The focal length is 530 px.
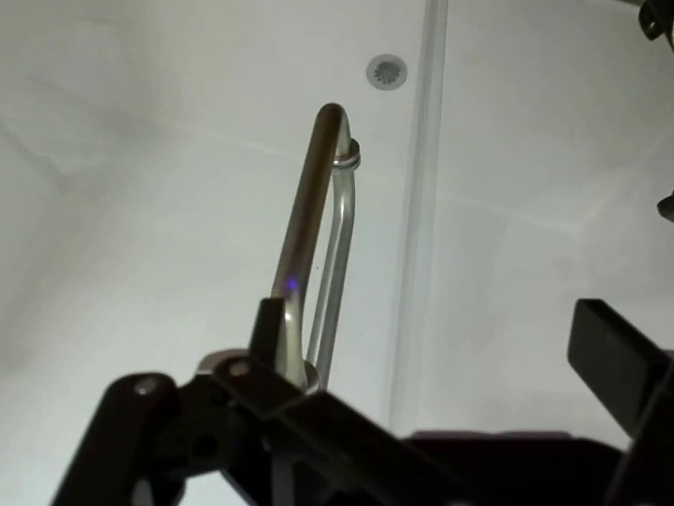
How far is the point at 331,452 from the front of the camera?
0.274ft

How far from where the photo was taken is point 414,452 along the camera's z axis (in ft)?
0.28

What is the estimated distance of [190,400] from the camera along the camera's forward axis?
11.2 centimetres

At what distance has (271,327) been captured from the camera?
0.446 feet

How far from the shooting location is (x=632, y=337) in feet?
0.43

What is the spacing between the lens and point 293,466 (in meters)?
0.10

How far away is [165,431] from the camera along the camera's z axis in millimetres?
103

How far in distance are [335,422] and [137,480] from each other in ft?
0.11

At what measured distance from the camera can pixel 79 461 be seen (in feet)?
0.28

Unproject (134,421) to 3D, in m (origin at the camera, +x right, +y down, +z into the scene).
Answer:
(-0.037, 0.031, 0.097)

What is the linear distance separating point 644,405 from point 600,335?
2.3 centimetres

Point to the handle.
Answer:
(308, 208)

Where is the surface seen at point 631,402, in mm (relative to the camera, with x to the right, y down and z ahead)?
(73, 37, 131)
